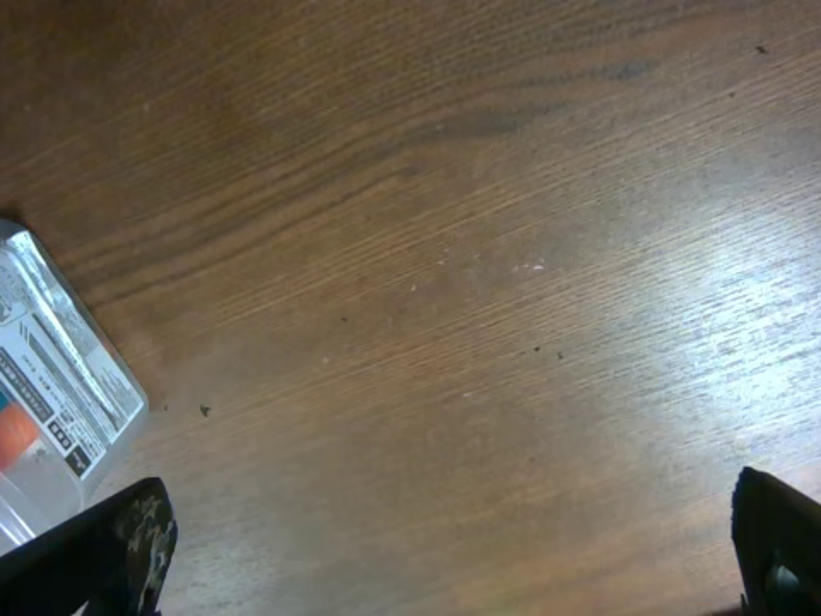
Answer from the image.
1. Still short of the container at column 4, row 360 after the jaws advance 6 cm straight ahead? Write 1 for yes and 0 for no.
1
2. Should the jaws be shifted right to match up with the container at column 4, row 360? Write 1 for yes and 0 for no.
0
